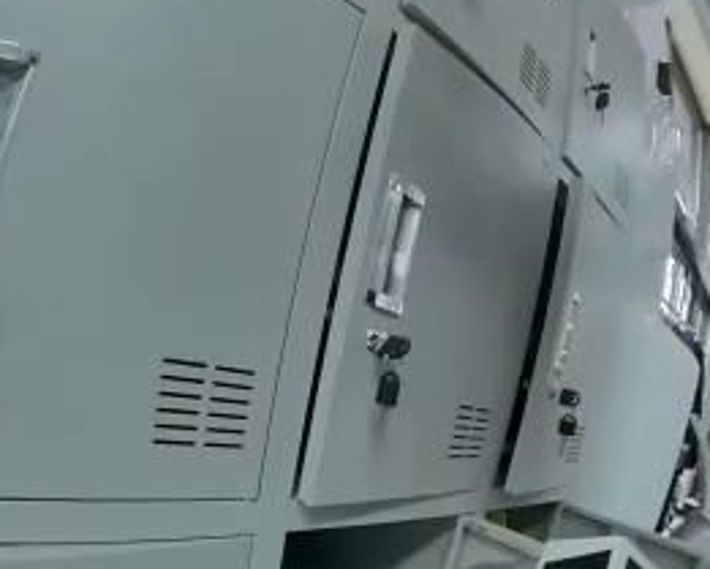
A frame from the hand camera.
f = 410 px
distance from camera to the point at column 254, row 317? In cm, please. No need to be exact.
30 cm
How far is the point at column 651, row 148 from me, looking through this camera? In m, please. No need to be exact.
0.82 m
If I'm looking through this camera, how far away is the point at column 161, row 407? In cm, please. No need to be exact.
25 cm
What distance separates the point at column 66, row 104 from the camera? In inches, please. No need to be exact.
9 in
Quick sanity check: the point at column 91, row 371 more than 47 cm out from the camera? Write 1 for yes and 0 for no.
0
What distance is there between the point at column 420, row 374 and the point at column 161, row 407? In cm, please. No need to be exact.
22 cm
